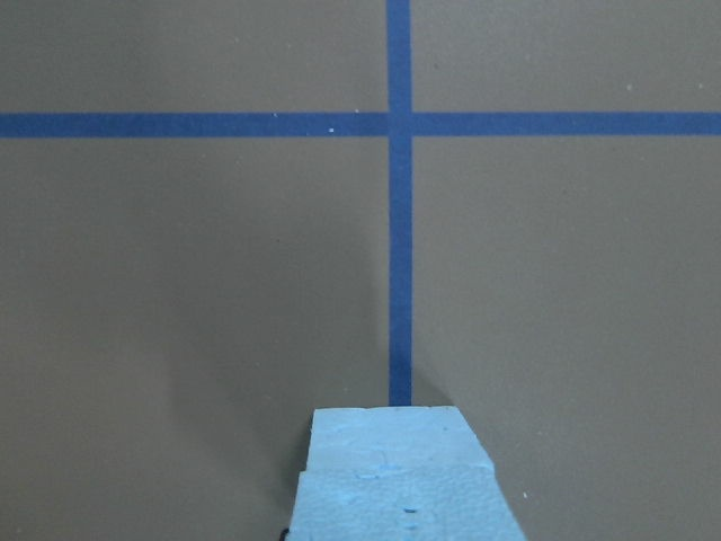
Camera-to-point at [268, 58] range?
a: 214 mm b: 102 mm c: 148 mm
a
the point at [294, 253] further than 510 mm from cam
a: Yes b: No
b
Let me know the depth of the point at [614, 522].
a: 241 mm b: 423 mm c: 137 mm d: 745 mm
a
